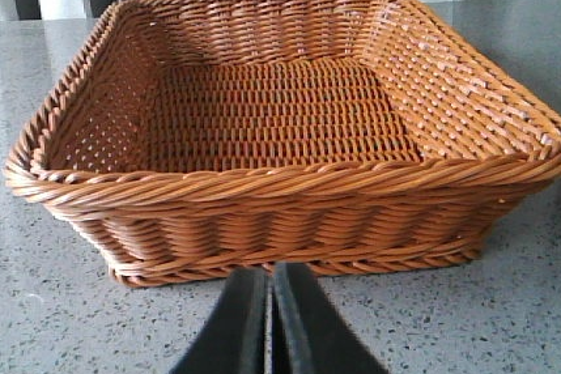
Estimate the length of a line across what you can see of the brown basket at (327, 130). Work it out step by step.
Physical size: about 24.4 cm
Edge pixels: (13, 148), (557, 116)
Size in pixels = sqrt((557 - 13)^2 + (148 - 116)^2) = 545 px
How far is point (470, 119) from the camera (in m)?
0.351
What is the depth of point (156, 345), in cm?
26.5
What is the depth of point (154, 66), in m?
0.521
